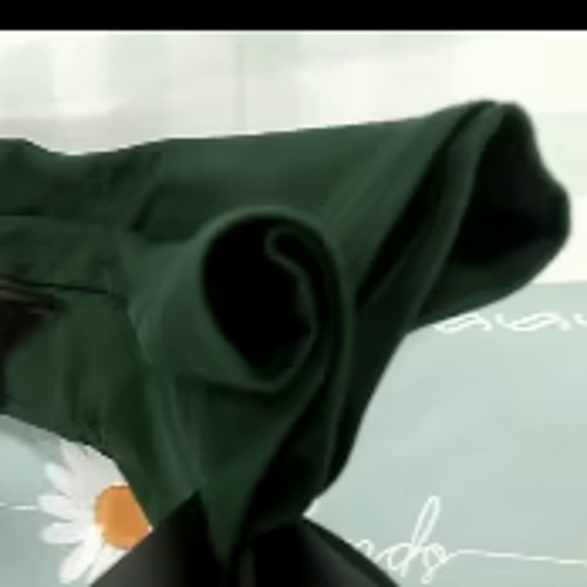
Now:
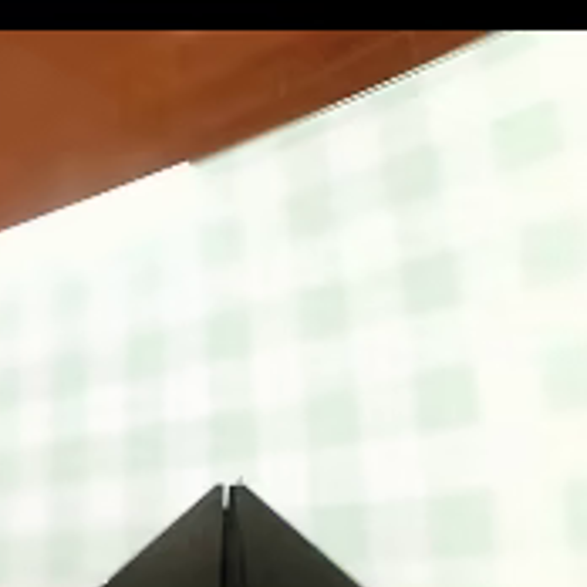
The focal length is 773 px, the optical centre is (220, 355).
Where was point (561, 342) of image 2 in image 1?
out of view
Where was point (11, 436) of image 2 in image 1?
out of view
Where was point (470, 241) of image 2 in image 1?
out of view
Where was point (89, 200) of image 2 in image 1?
out of view
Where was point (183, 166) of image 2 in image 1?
out of view
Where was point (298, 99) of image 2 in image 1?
out of view
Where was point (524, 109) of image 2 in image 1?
out of view
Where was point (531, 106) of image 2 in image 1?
out of view
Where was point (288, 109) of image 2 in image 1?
out of view
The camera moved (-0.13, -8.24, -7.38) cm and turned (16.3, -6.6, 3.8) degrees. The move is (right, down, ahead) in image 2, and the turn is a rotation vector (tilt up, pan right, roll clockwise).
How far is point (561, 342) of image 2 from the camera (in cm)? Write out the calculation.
Match in image 1: out of view, so can't triangulate
Depth by eye ≈ 46.3 cm
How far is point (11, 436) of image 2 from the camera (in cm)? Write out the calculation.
Match in image 1: out of view, so can't triangulate
Depth by eye ≈ 66.7 cm
